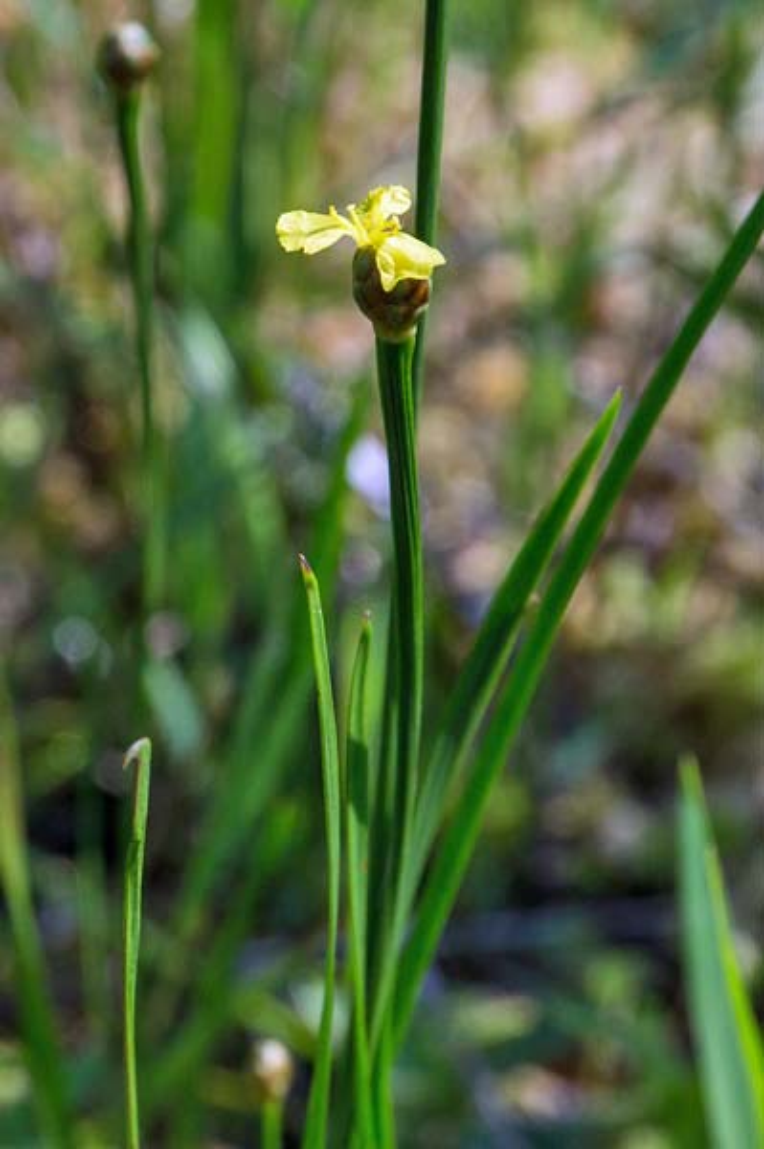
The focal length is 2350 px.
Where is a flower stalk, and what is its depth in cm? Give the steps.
Position in the image: (129, 81)
Edge pixels: (129, 23), (157, 604)
Size in pixels = √((157 − 129)² + (604 − 23)²) = 582 px
True size ≈ 9.8 cm
Distance from the camera = focal length × true size / size in pixels = 2350 × 9.8 / 582 = 39.6 cm
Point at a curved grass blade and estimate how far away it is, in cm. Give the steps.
Position in the image: (483, 682)
Edge pixels: (374, 1033), (615, 395)
Size in pixels = √((615 − 374)² + (1033 − 395)²) = 682 px
True size ≈ 9.5 cm
Distance from the camera = focal length × true size / size in pixels = 2350 × 9.5 / 682 = 32.7 cm
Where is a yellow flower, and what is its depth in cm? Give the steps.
Position in the image: (364, 234)
Edge pixels: (280, 217), (443, 257)
Size in pixels = √((443 − 280)² + (257 − 217)²) = 168 px
True size ≈ 2.1 cm
Distance from the camera = focal length × true size / size in pixels = 2350 × 2.1 / 168 = 29.4 cm
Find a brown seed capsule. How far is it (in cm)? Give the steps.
Position in the image: (387, 303)
Edge pixels: (355, 255), (412, 332)
Size in pixels = √((412 − 355)² + (332 − 255)²) = 96 px
True size ≈ 1.2 cm
Distance from the camera = focal length × true size / size in pixels = 2350 × 1.2 / 96 = 29.4 cm
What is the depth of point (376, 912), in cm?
33.5
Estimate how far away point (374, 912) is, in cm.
33.5
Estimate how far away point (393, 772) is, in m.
0.325
